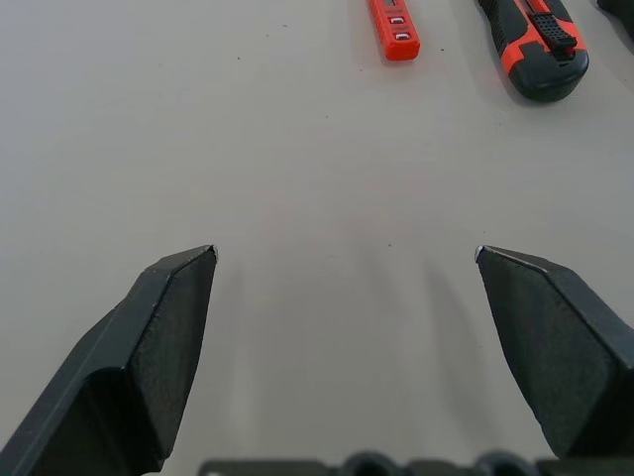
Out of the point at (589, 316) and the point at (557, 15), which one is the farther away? the point at (557, 15)
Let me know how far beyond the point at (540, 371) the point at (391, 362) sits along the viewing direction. roughly 0.059 metres
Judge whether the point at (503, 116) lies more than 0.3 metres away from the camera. no
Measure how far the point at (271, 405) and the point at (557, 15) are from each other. roughly 0.222 metres
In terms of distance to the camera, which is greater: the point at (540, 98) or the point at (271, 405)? the point at (540, 98)
